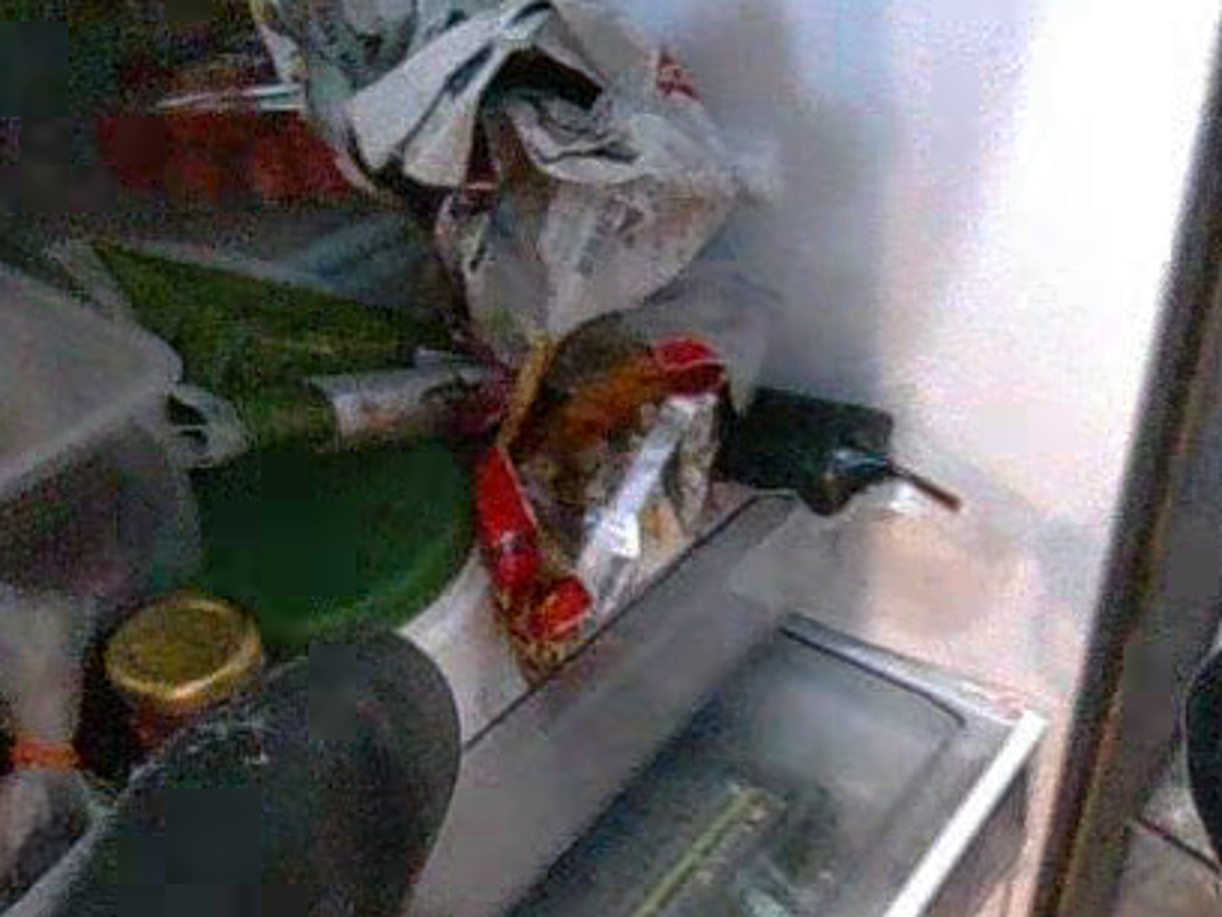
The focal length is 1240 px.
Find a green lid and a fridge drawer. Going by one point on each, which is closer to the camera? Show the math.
Green lid: at (324, 546), depth ≈ 36.8 cm
Fridge drawer: at (771, 912), depth ≈ 50.5 cm
Compare the depths: 36.8 < 50.5
Closer to the camera: green lid
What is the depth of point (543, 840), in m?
0.480
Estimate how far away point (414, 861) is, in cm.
9.5
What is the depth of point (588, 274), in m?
0.400
